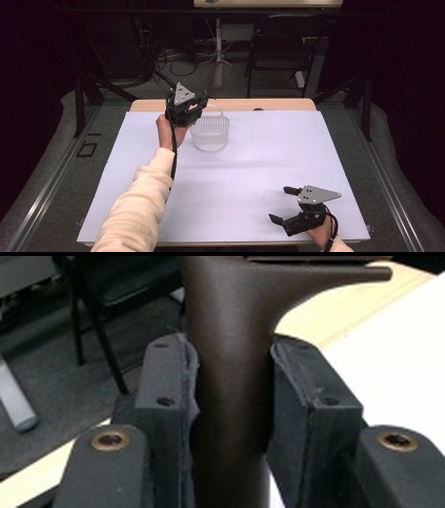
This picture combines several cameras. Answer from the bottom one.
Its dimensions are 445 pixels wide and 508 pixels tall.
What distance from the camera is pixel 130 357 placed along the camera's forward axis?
1.519m

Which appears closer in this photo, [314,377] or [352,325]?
[314,377]

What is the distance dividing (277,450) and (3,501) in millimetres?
348

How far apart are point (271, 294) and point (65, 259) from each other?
1074 mm

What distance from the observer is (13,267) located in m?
1.432

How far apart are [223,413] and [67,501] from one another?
0.047m

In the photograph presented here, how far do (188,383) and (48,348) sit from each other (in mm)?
1664

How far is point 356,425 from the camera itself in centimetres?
8.1

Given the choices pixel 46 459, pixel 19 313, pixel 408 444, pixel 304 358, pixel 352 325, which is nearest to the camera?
pixel 408 444

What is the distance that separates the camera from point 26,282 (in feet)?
4.891

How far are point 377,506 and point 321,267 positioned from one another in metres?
0.056

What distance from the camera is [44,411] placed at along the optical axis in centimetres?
136.8

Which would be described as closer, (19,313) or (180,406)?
(180,406)

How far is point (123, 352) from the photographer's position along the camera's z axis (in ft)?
5.061

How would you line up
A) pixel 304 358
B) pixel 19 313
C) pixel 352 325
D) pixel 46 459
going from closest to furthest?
1. pixel 304 358
2. pixel 46 459
3. pixel 352 325
4. pixel 19 313

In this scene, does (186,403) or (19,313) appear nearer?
(186,403)

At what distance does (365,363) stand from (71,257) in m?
0.850

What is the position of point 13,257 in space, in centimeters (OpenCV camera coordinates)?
(-67.8, -40.5, 141.4)

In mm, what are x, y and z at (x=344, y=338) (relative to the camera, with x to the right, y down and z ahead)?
(120, -44, 454)

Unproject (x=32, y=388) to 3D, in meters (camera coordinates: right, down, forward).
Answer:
(-0.631, 0.020, 1.460)

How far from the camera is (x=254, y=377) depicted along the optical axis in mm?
101

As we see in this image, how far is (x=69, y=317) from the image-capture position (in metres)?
1.769

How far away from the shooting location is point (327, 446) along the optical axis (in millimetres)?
82
